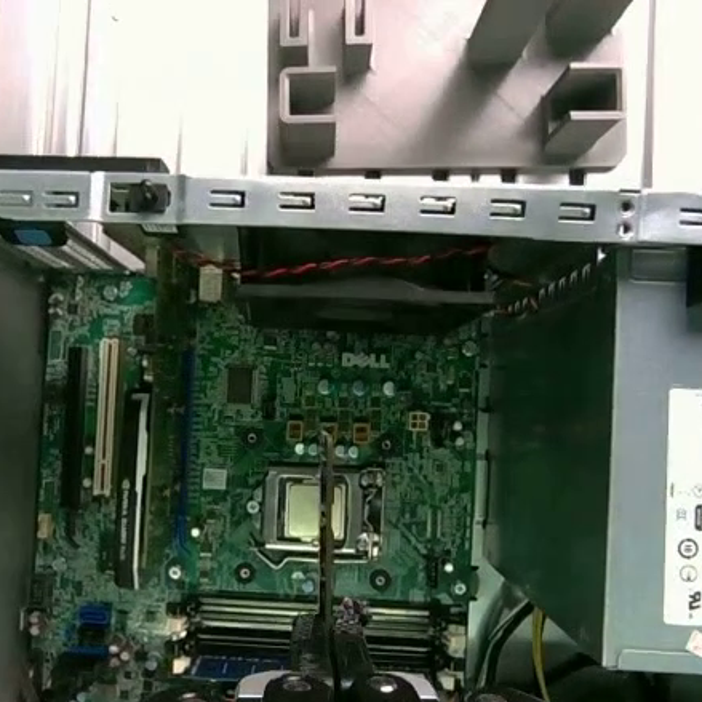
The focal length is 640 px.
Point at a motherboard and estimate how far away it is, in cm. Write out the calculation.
Pixel: (187, 414)
Opposite edges: (40, 487), (472, 499)
Apparent size = sqrt((472 - 40)^2 + (499 - 487)^2) = 432 px
Physical size ≈ 24.2 cm
Distance = focal length * physical size / apparent size = 640 * 24.2 / 432 = 35.9 cm
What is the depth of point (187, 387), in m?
0.343
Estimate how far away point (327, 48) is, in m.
0.367
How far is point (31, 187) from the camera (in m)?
0.203
